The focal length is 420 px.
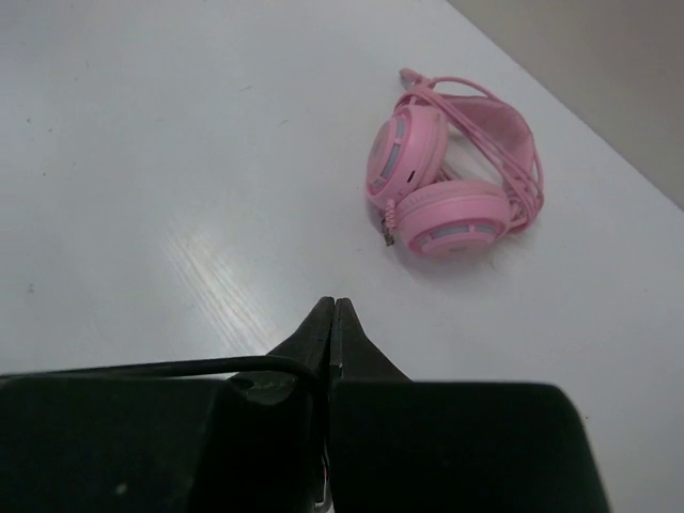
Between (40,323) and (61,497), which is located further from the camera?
(40,323)

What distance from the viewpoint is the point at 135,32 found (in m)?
0.500

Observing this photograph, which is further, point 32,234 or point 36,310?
point 32,234

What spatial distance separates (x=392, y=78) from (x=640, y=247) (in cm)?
35.3

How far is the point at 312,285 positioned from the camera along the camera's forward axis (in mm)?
409

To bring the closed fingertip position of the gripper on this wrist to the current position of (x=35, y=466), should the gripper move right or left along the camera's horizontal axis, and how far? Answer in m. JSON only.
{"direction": "left", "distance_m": 0.016}

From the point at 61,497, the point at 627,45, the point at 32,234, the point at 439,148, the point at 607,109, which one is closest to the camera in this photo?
the point at 61,497

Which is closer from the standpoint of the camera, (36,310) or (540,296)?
(36,310)

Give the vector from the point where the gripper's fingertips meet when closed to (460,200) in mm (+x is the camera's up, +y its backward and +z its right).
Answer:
(63, -200, 96)

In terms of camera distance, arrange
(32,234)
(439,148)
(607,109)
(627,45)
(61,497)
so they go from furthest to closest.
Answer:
(607,109) > (627,45) > (32,234) > (439,148) > (61,497)

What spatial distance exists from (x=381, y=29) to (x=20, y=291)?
505 mm

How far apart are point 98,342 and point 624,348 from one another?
505 mm

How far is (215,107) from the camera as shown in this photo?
473mm

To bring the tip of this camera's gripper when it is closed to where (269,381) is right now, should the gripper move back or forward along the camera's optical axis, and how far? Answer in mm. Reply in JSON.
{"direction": "back", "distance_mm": 73}

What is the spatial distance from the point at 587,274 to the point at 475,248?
15.6cm

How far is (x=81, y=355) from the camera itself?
1.179 ft

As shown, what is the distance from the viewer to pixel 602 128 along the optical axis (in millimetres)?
522

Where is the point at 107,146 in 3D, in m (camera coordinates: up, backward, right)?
(0.112, -0.438, -0.257)

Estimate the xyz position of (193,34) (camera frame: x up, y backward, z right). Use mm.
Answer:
(269, -510, -194)

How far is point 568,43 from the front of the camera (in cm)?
49.4

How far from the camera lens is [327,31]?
0.539m

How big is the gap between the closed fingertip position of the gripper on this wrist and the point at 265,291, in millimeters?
264

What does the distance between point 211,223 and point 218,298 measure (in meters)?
0.079

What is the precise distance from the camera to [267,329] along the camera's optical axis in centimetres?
38.7

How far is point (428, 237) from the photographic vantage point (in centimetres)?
37.0

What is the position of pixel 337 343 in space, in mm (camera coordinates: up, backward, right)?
(-21, -99, -3)

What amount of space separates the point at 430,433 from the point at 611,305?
494 millimetres
